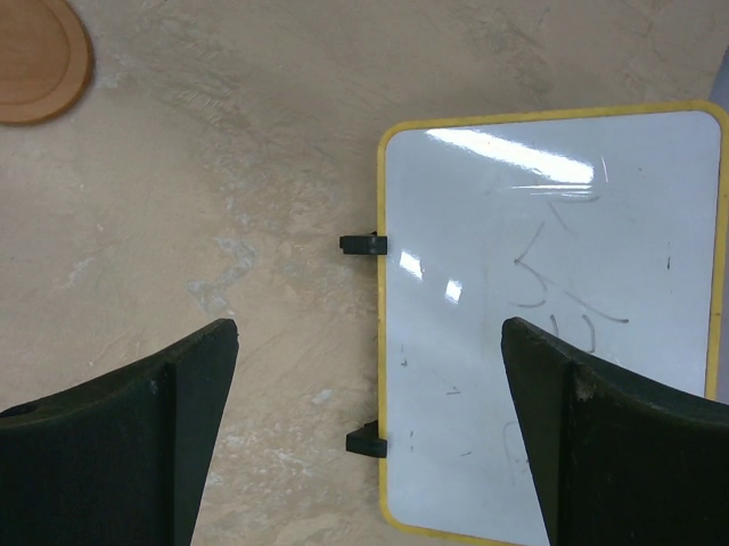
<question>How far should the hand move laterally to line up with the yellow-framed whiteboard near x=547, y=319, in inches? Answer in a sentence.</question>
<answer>The left-right offset of the yellow-framed whiteboard near x=547, y=319 with respect to the end effector is 4.6in to the right.</answer>
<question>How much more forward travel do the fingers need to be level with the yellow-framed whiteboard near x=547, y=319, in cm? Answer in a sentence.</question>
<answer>For the fingertips to be even with the yellow-framed whiteboard near x=547, y=319, the arm must advance 8.1cm.</answer>
